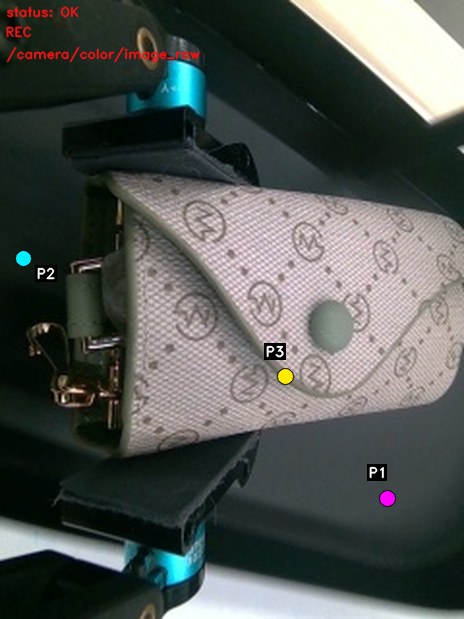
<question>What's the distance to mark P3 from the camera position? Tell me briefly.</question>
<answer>Mark P3 sits about 8.7 centimetres away.</answer>
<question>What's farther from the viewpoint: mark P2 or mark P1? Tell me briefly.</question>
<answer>Mark P1 is further.</answer>
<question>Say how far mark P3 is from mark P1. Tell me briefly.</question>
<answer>It comes to 12.2 centimetres.</answer>
